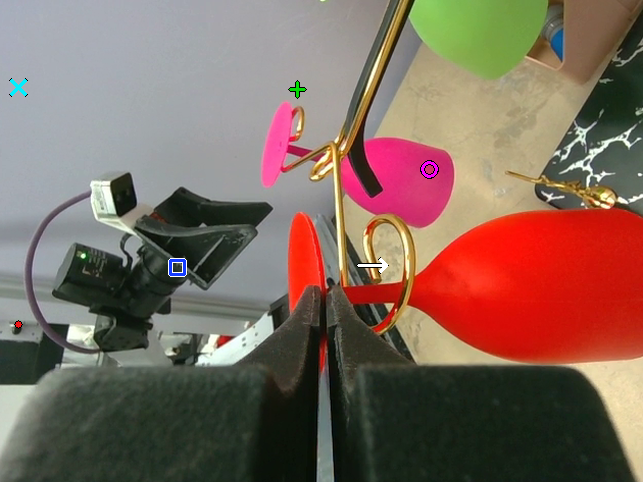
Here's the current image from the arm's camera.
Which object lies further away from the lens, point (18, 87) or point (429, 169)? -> point (18, 87)
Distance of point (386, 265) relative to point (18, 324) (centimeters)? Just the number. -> 109.9
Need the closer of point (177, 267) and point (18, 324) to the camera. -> point (177, 267)
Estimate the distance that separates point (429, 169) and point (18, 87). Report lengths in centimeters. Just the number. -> 62.1
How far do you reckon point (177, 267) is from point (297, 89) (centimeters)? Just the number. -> 42.8
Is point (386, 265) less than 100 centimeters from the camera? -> Yes.
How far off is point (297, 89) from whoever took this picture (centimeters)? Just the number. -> 71.2
